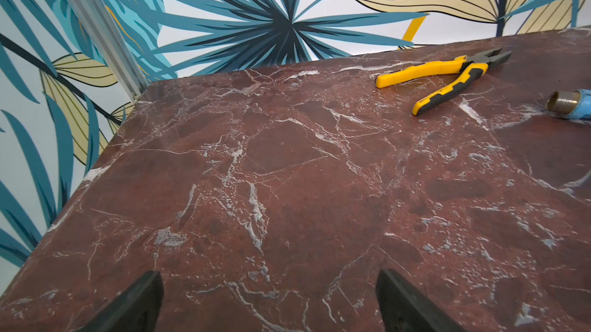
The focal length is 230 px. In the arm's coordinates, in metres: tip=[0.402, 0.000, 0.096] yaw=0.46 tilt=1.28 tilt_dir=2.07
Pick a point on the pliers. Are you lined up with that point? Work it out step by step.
Pliers: pixel (469, 66)
Spot straight below the gripper: (282, 325)
Error right in the image: about 0.250 m
Error up in the image: about 0.244 m
Image right, in the arm's axes = (cos(yaw), sin(yaw)) = (cos(0.46), sin(0.46)) = (0.896, 0.444)
Image up, in the arm's axes = (-sin(yaw), cos(yaw)) = (-0.444, 0.896)
Move = error right * image right + error up * image up = 0.250 * (0.896, 0.444) + 0.244 * (-0.444, 0.896) = (0.116, 0.330) m
New position = tip + move = (0.402, 0.000) + (0.116, 0.330) = (0.518, 0.330) m
Length of the move = sqrt(0.116^2 + 0.330^2) = 0.350 m
Lined up (within 0.02 m)? 0.350 >= 0.02, so no
